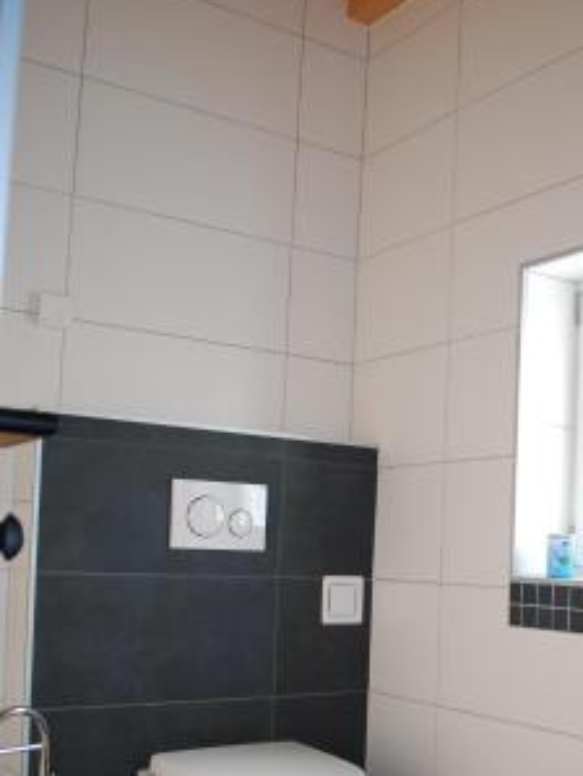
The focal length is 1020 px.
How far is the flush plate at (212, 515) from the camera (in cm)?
241.6
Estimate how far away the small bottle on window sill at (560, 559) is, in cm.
226.6
